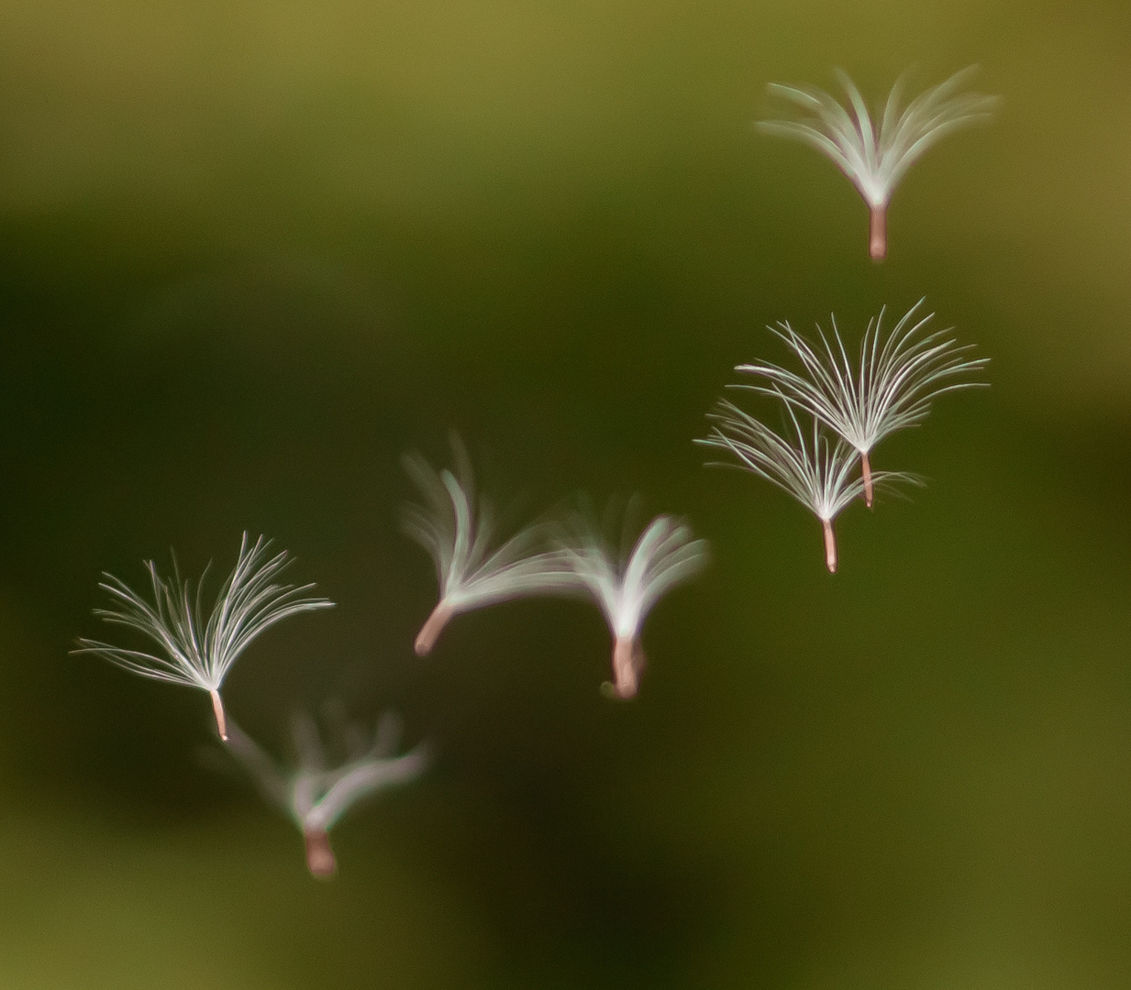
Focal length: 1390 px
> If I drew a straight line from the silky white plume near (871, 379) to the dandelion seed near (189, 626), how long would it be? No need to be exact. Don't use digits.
three centimetres
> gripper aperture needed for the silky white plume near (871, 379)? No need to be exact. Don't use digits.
one centimetre
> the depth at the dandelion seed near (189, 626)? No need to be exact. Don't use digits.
six centimetres
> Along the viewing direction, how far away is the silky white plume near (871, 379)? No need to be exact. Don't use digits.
six centimetres
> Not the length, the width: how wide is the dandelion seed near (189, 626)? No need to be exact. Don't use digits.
one centimetre
